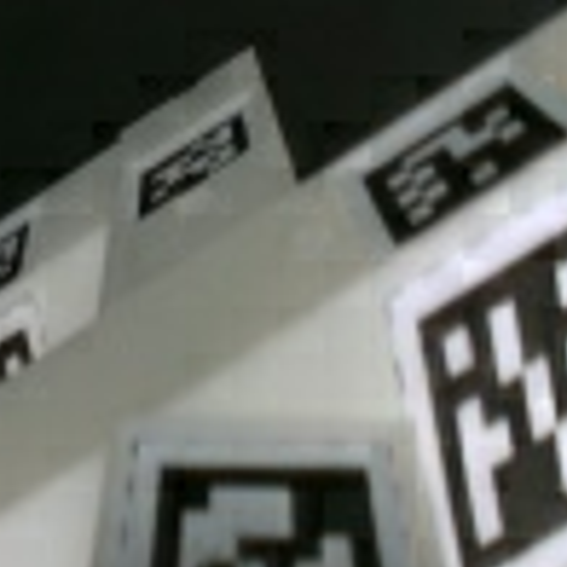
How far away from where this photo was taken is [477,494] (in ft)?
0.367

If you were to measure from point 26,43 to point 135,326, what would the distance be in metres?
0.088

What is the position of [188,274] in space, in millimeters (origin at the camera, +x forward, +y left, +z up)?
(123, 13, 1)

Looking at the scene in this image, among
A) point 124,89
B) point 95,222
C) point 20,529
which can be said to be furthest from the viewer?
point 124,89

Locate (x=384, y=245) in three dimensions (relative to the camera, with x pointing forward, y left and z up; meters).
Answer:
(0.109, -0.012, 0.002)

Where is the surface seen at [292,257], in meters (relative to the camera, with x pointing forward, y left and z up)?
(0.115, -0.001, 0.002)

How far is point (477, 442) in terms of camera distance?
11.1 cm

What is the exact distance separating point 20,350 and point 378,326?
0.271ft

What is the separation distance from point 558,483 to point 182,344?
0.152 ft

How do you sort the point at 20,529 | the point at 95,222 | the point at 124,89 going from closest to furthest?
the point at 20,529, the point at 95,222, the point at 124,89

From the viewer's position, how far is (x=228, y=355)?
0.354 feet

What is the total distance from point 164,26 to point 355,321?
10.0cm

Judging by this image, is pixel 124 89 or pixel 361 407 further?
pixel 124 89

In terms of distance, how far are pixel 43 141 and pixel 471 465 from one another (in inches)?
4.61

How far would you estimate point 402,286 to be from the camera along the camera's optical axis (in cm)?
10.7

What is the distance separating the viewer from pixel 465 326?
0.357 ft

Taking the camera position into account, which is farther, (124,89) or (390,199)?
(124,89)

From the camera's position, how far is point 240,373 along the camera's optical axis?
0.351ft

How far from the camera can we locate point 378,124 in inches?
8.06

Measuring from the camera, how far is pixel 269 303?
0.111 m

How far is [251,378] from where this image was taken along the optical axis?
10.7 cm

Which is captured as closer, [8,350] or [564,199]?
[564,199]
